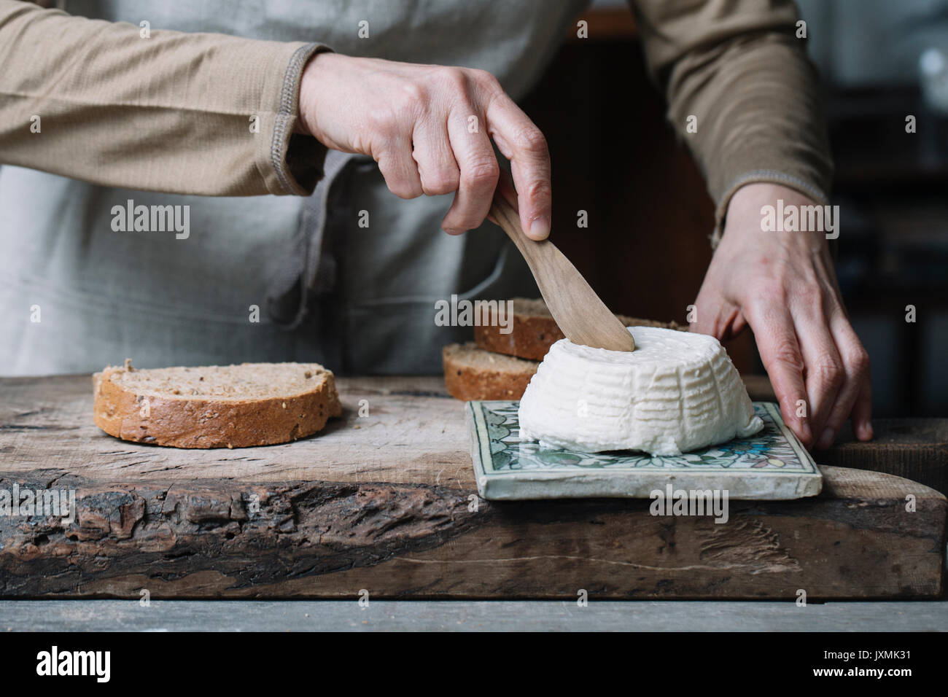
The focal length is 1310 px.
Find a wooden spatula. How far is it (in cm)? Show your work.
Pixel: (564, 289)
Edges: (494, 195), (615, 349)
Apparent size = √((615 − 494)² + (349 − 195)²) = 196 px
Actual size ≈ 9.5 cm
Distance = focal length × actual size ÷ apparent size = 1310 × 9.5 ÷ 196 = 63.5 cm
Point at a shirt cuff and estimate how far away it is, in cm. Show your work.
Pixel: (280, 125)
Edges: (287, 44), (287, 195)
Apparent size = 195 − 44 = 151 px
Actual size ≈ 7.4 cm
Distance = focal length × actual size ÷ apparent size = 1310 × 7.4 ÷ 151 = 64.2 cm
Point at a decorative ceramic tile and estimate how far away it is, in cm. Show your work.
Pixel: (635, 469)
Edges: (473, 458), (817, 469)
Apparent size = √((817 − 473)² + (469 − 458)²) = 344 px
Actual size ≈ 15.2 cm
Distance = focal length × actual size ÷ apparent size = 1310 × 15.2 ÷ 344 = 57.9 cm
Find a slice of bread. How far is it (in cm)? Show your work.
Pixel: (215, 404)
Edges: (94, 406), (338, 402)
Apparent size = √((338 − 94)² + (406 − 402)²) = 244 px
Actual size ≈ 12.1 cm
Distance = focal length × actual size ÷ apparent size = 1310 × 12.1 ÷ 244 = 65.0 cm
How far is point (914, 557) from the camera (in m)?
0.583
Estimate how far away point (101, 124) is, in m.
0.672
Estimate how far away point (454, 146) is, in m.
0.616
